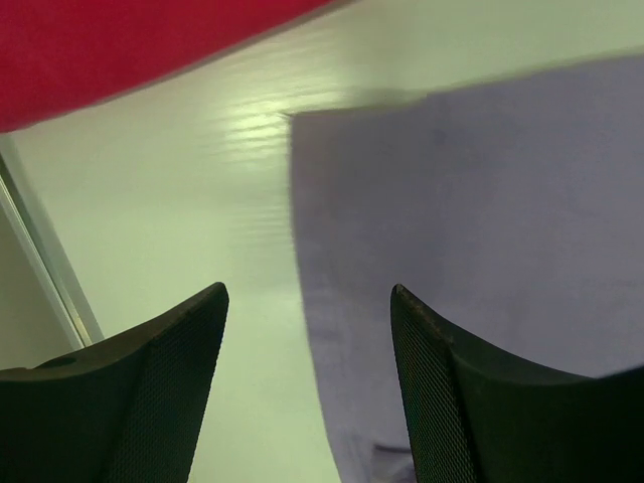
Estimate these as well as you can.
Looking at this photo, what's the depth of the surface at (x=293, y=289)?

It's 23.3 cm away.

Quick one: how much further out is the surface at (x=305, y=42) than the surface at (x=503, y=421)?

12.8 cm farther.

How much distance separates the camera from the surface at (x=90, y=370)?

It's about 6.8 cm away.

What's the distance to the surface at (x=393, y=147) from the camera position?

19.6 cm from the camera.

